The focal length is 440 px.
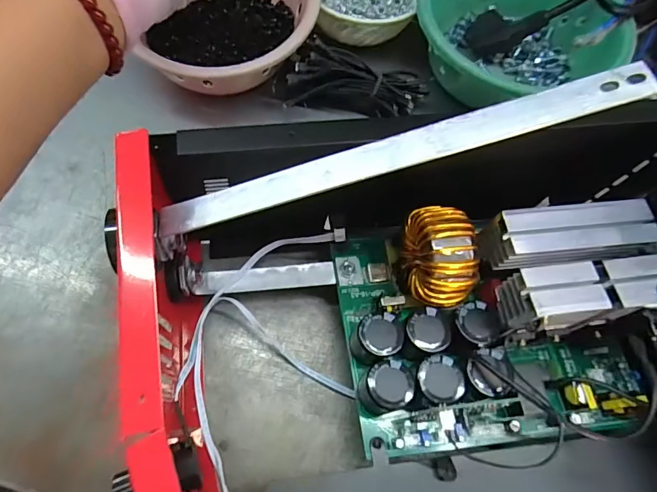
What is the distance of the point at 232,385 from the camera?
0.321 m

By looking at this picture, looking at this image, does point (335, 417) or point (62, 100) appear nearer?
point (62, 100)

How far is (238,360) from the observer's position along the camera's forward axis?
12.94 inches

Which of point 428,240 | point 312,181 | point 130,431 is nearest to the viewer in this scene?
point 130,431

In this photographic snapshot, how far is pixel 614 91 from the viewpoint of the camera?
199 mm

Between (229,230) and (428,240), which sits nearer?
(428,240)

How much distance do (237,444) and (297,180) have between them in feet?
0.655

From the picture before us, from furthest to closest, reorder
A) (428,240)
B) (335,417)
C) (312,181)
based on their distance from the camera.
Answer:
1. (335,417)
2. (428,240)
3. (312,181)

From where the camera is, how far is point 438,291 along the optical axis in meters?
0.300

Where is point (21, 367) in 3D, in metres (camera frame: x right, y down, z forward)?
(-0.227, 0.090, 0.306)

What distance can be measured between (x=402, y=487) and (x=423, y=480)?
0.050 feet

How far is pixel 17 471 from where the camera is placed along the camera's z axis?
281 millimetres

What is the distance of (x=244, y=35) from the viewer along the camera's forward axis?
42.5cm

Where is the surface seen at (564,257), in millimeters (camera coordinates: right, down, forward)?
(139, 7, 279)

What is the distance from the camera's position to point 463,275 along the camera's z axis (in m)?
0.293

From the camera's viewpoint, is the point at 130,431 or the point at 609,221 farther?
the point at 609,221

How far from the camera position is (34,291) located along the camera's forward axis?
32.8 cm

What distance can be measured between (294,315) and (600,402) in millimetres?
216

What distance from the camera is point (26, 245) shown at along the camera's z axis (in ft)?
1.117

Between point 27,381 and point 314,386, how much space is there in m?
0.211

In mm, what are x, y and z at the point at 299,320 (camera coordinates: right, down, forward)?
(-24, 59, 350)

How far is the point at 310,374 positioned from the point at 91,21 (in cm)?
27.0

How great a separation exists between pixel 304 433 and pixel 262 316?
91 millimetres
